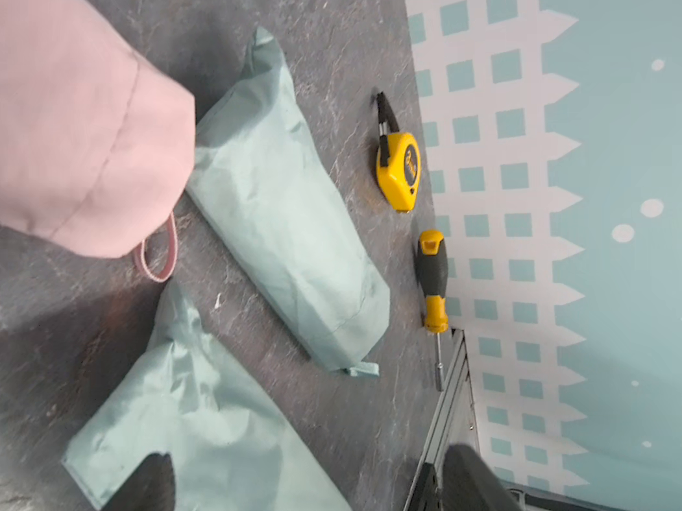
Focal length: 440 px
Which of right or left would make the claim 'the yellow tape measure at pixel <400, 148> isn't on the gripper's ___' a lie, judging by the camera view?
right

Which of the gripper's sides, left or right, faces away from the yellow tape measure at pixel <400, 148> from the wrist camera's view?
left

